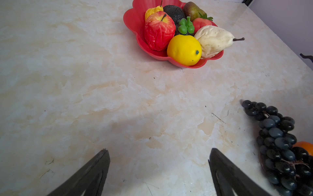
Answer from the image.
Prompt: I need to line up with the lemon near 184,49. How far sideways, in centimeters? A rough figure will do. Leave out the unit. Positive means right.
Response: +5

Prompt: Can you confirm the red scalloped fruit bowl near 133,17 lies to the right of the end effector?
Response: no

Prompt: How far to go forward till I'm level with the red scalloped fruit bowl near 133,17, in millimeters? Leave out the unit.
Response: 249

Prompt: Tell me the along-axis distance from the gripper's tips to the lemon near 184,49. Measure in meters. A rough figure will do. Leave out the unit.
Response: 0.16

